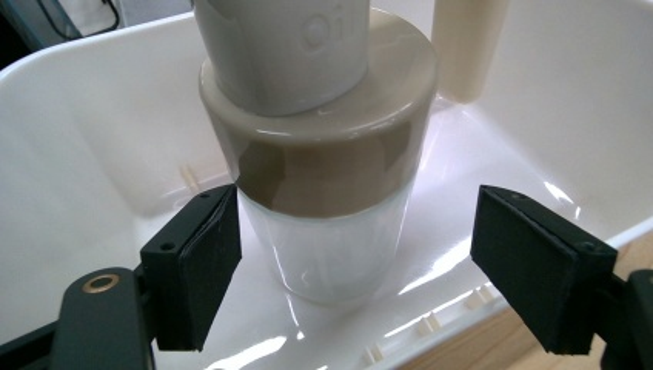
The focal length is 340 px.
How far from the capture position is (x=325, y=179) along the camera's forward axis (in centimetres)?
7.7

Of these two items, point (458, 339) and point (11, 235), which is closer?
point (11, 235)

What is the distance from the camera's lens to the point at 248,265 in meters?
0.17

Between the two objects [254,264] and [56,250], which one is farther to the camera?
[254,264]

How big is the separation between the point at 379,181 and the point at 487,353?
0.11 m

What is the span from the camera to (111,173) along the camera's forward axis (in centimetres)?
16.0

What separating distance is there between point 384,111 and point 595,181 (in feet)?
0.53

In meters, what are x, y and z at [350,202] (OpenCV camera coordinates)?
(0.006, 0.004, 0.085)

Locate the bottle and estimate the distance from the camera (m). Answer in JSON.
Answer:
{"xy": [322, 191], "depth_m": 0.080}

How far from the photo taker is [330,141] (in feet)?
0.23

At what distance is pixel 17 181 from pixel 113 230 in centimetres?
5.2

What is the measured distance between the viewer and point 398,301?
0.510 ft

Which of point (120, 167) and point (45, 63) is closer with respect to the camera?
point (45, 63)

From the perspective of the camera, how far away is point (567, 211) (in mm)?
177

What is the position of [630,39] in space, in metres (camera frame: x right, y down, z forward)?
(0.135, -0.065, 0.147)

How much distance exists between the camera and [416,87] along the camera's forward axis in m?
0.08

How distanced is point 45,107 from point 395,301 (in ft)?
0.55

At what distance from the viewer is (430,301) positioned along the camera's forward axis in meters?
0.15
